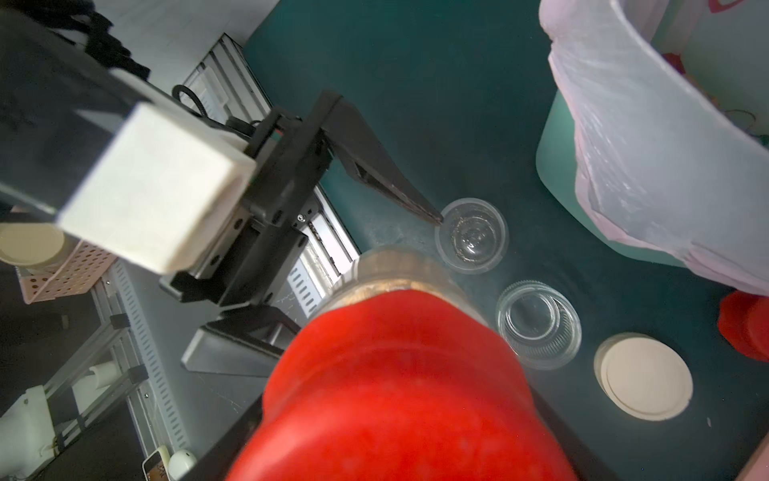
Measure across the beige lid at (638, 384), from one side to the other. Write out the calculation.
Physical span ≈ 7.9 cm
Opposite edges: (623, 411), (662, 343)
Apparent span = √((662 − 623)² + (411 − 343)²) = 78 px
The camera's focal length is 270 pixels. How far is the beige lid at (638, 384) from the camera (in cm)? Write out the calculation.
Distance = focal length × physical span / apparent span = 270 × 7.9 / 78 = 27.3 cm
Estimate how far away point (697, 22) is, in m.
0.209
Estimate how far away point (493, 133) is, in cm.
37.1
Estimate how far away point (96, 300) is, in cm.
58.9
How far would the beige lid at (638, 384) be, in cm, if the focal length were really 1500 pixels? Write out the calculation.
Distance = focal length × physical span / apparent span = 1500 × 7.9 / 78 = 151.9 cm
